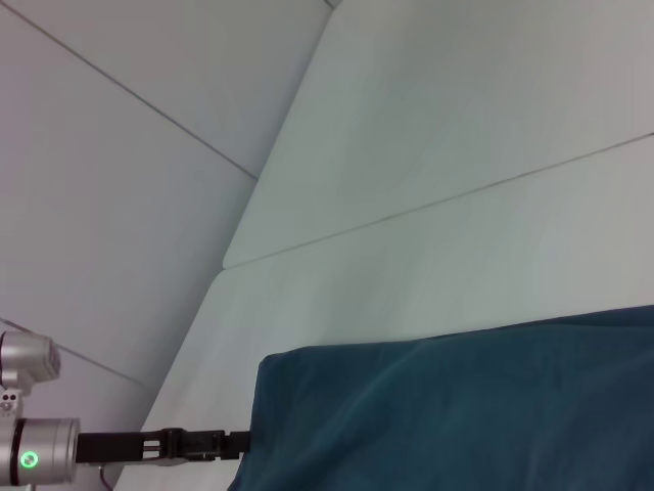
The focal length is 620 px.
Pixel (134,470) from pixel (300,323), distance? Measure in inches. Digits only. 15.0
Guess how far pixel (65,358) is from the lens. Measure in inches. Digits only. 36.8
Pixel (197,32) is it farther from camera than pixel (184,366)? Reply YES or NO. YES
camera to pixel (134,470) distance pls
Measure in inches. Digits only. 34.5
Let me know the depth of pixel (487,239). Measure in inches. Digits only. 19.9
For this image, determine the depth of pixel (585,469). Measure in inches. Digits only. 13.0
